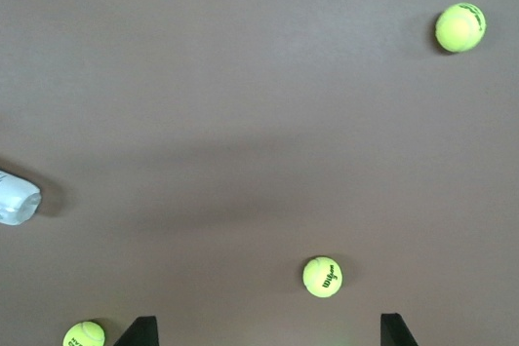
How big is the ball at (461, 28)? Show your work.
Real size ≈ 6.5 cm
Endpoints: (445, 11), (476, 43)
Size in the image = √((476 - 445)² + (43 - 11)²) = 45 px
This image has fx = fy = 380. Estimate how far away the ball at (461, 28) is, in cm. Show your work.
Depth = focal length · real size / size in the image = 380 · 6.5 / 45 = 54.9 cm
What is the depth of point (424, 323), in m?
0.730
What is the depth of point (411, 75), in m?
0.603
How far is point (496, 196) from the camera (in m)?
0.659
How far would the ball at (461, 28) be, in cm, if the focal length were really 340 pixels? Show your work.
Depth = focal length · real size / size in the image = 340 · 6.5 / 45 = 49.1 cm
